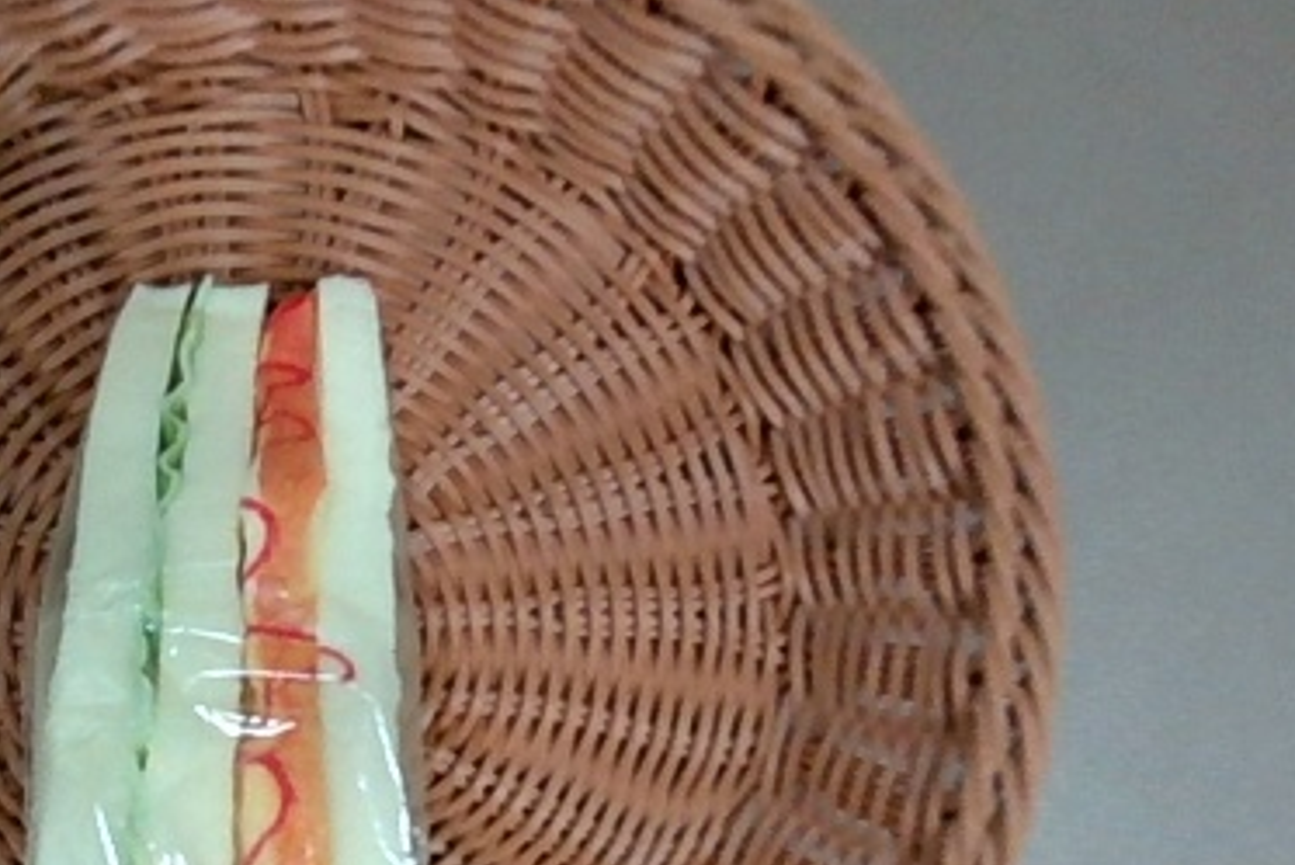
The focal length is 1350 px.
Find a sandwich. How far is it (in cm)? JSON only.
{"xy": [227, 706], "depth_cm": 19.0}
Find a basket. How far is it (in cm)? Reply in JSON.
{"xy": [755, 324], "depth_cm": 26.5}
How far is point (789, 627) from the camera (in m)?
0.28
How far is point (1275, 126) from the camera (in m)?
0.29
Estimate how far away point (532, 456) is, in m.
0.27
